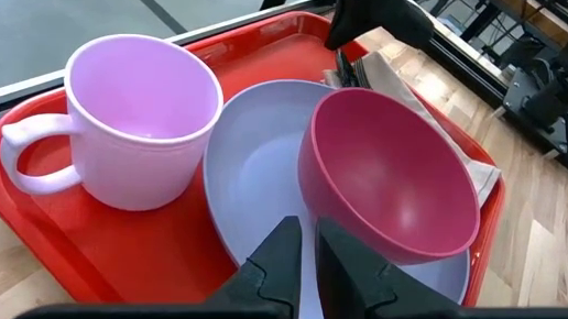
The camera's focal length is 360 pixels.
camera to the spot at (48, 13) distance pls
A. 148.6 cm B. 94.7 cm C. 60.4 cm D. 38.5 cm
A. 148.6 cm
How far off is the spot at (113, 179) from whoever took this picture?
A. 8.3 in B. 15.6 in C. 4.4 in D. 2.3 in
A. 8.3 in
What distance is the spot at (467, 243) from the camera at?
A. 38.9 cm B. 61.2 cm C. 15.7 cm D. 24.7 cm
D. 24.7 cm
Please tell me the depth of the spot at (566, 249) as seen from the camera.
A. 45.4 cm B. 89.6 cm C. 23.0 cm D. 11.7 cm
A. 45.4 cm
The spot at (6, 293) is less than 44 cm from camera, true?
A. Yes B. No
A. Yes
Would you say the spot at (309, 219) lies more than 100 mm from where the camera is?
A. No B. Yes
B. Yes
